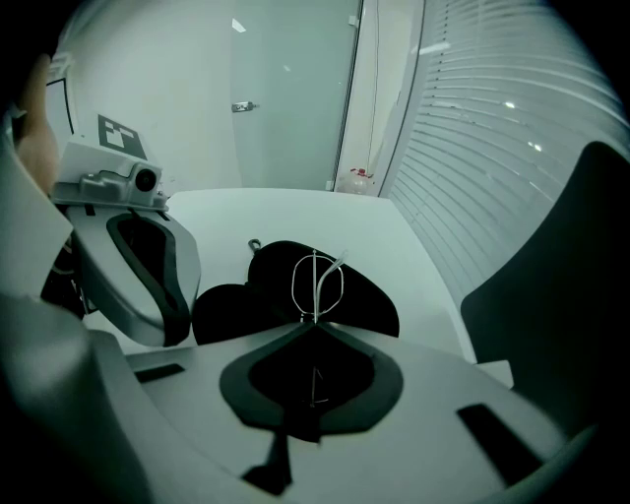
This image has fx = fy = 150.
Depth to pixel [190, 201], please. 11.9 inches
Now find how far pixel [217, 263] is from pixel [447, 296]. 13.0 inches
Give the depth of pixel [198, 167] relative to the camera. 40.9 inches
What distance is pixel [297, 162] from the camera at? 42.0 inches
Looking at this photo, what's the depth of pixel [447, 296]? 6.6 inches
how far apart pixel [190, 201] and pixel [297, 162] 38.2 inches
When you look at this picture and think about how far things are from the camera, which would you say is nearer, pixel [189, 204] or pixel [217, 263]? pixel [217, 263]
